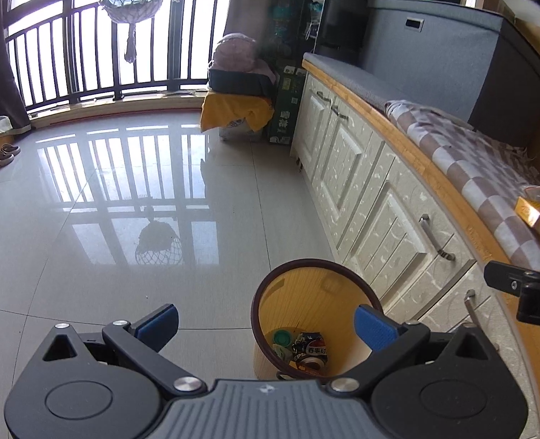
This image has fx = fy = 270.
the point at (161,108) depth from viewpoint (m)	1.67
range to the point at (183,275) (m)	0.76
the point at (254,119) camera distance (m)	1.25
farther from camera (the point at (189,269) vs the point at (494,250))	point at (189,269)
